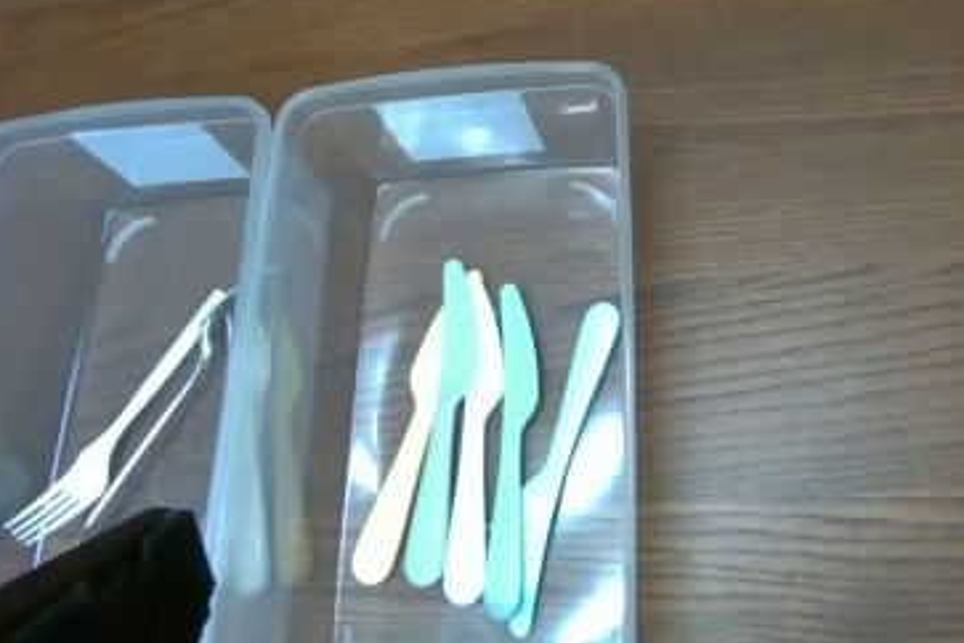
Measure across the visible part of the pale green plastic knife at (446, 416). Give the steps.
True size ≈ 16.6 cm
Endpoints: (423, 586), (466, 275)
Apparent size = √((466 − 423)² + (586 − 275)²) = 314 px
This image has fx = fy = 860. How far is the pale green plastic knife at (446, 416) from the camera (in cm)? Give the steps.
Distance = focal length × true size ÷ apparent size = 860 × 16.6 ÷ 314 = 45.5 cm
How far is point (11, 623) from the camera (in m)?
0.067
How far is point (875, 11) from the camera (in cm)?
53.0
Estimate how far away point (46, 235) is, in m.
0.518
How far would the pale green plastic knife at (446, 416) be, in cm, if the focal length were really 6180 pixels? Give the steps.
Distance = focal length × true size ÷ apparent size = 6180 × 16.6 ÷ 314 = 326.7 cm
